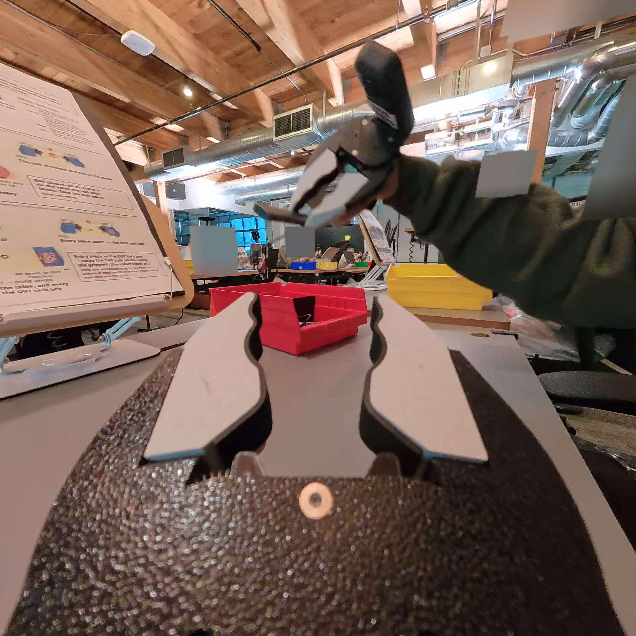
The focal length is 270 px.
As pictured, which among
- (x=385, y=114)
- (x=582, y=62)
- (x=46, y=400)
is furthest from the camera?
(x=582, y=62)

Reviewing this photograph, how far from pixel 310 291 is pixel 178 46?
4.098 m

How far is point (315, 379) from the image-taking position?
14.74 inches

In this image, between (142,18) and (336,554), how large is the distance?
4.418 m

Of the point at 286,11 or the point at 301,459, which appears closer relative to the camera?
the point at 301,459

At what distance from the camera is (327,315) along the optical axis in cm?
64.9

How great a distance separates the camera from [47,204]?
37.1cm

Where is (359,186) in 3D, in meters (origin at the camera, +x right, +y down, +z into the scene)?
(0.048, -0.151, 0.308)

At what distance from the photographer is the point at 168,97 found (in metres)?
4.104

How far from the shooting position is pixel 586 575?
0.143 feet

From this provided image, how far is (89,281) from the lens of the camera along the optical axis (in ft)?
1.218

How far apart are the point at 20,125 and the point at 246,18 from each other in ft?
12.964

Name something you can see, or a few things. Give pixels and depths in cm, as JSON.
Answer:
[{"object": "red bin", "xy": [330, 323], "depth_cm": 48.4}, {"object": "hub", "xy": [275, 213], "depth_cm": 27.4}, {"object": "grey table", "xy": [309, 396], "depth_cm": 32.7}, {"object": "yellow bin", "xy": [433, 289], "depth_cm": 79.9}, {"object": "stand", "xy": [69, 206], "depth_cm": 39.2}]

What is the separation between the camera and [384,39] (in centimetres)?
320.4

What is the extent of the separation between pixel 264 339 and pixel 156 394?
0.445m

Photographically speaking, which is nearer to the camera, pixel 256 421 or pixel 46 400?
pixel 256 421

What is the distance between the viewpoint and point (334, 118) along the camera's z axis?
3.532m

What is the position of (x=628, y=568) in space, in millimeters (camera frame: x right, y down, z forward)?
(164, 133, 141)
